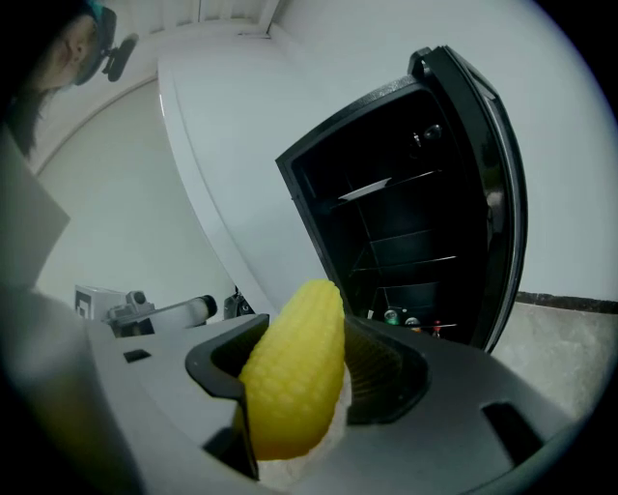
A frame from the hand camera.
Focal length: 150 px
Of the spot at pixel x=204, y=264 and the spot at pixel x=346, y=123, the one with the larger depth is the spot at pixel x=204, y=264.
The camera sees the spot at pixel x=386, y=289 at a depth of 63.8 cm.
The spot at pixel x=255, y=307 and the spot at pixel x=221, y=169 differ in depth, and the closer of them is the spot at pixel x=221, y=169.
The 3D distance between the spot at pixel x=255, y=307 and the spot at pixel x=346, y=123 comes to 81.2 cm.
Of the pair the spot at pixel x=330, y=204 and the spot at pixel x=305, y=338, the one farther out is the spot at pixel x=330, y=204.
